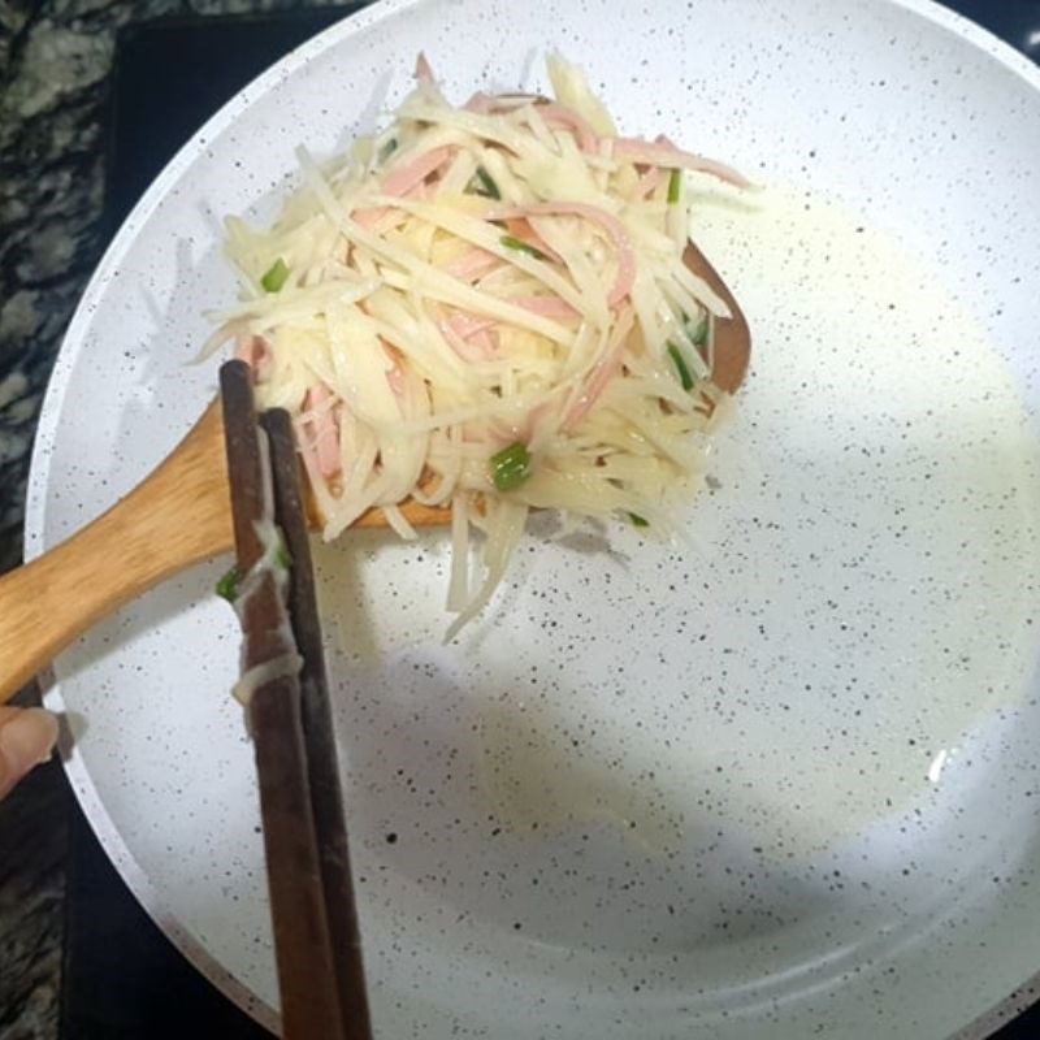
Distance, the pink ham strip at x=598, y=219 to the shredded potato at x=486, y=323?
~0.034 m
In this image, is the shredded potato at x=486, y=323 over 0.8 m away from the camera?
No
Guess how far the pink ham strip at x=598, y=219 is from the lens.
~0.469 m
Estimate the true distance between the point at x=858, y=94 and the point at x=343, y=326.
~0.140 m
What depth would a depth sensor at the camera report for the point at x=343, y=326?
~0.468 m
